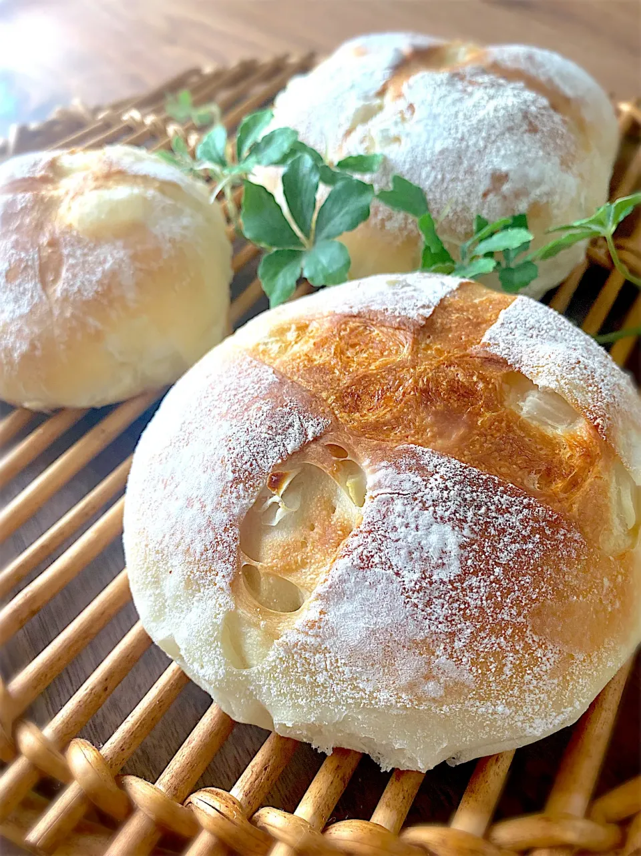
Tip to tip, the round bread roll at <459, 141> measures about 10.3 cm.
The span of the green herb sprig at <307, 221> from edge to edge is 4.4 cm.
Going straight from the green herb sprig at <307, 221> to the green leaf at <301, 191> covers 0.9 cm.
